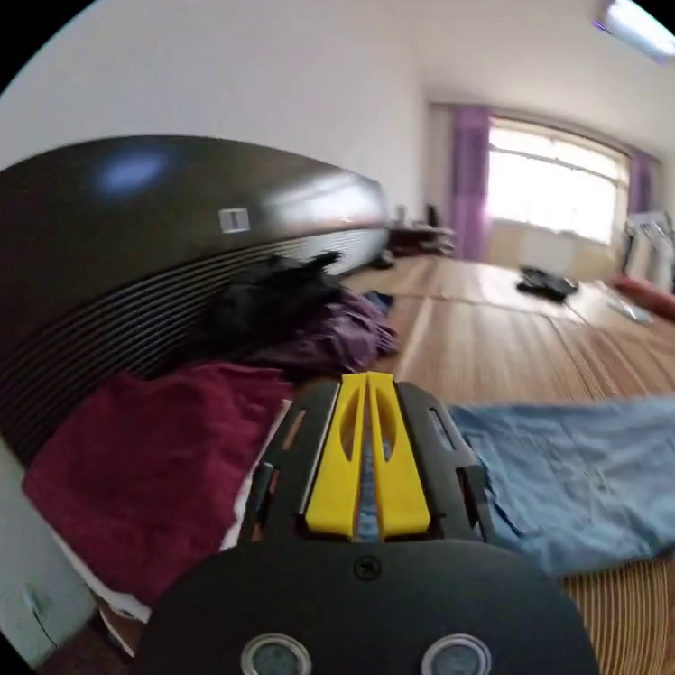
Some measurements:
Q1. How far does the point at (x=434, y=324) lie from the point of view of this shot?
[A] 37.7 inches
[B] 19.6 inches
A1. A

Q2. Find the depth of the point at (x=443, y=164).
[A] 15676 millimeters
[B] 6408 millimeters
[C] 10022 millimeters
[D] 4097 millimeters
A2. D

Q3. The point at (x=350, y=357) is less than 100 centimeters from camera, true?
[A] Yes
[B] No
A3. A

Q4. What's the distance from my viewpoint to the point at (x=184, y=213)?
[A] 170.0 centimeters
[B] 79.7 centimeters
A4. B

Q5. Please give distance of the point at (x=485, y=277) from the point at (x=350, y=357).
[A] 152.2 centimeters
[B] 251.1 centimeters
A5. A

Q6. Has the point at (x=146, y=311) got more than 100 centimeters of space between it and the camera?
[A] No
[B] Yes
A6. A

